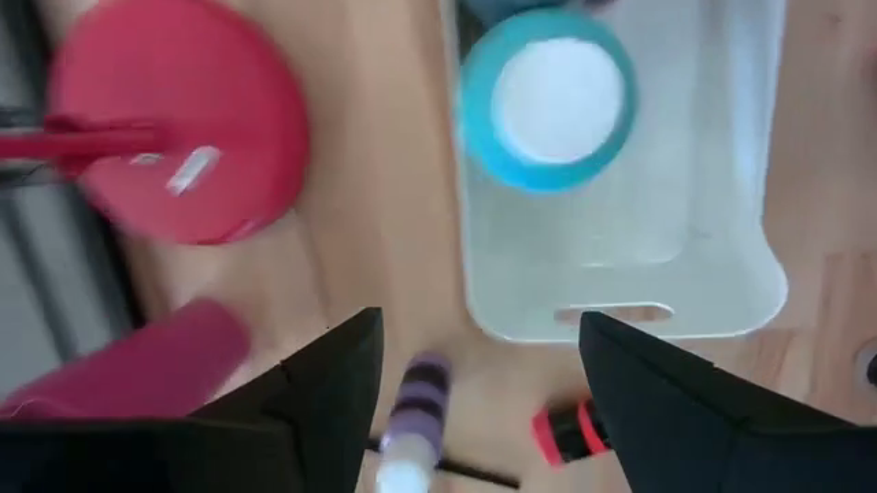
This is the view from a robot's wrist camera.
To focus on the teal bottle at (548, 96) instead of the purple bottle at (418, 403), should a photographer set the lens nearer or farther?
nearer
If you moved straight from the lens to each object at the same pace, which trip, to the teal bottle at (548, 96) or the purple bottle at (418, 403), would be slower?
the purple bottle
